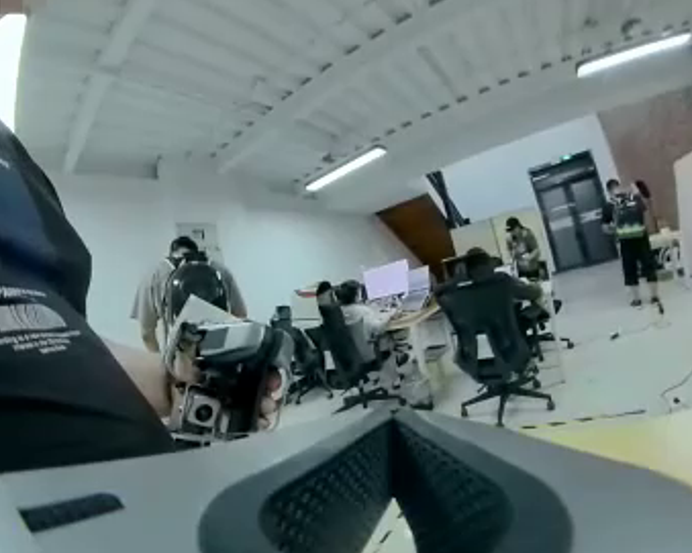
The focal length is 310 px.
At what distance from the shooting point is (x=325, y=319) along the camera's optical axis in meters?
2.496

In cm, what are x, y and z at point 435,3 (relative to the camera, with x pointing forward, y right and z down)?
(169.9, 58.6, -198.8)

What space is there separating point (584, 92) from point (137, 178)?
17.104 feet

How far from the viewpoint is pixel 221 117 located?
2732 mm

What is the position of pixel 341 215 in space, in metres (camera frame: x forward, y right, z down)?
(5.487, -0.085, -1.104)

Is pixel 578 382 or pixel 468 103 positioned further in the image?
pixel 468 103

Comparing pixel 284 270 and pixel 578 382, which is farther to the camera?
pixel 284 270

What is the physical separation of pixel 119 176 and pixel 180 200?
0.694 metres

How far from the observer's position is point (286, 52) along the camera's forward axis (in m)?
2.059

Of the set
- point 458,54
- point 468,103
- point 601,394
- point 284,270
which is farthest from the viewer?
point 284,270

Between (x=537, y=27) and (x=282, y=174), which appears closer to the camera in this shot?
(x=537, y=27)

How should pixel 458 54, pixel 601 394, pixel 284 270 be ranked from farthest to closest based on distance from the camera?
1. pixel 284 270
2. pixel 458 54
3. pixel 601 394

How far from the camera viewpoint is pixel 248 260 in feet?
12.230

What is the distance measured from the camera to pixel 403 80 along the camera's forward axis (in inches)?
105.63

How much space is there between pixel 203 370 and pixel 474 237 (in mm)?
6355

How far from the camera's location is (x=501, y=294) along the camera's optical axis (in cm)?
175.1

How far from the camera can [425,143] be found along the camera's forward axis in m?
4.008

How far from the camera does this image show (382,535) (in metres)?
1.202

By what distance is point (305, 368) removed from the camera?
352.7 centimetres

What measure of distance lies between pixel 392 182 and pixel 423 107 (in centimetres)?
144.4

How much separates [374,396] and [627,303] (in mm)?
3444

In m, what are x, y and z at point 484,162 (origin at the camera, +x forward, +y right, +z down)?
(5.895, 2.934, -2.470)

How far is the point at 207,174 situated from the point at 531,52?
12.559 ft
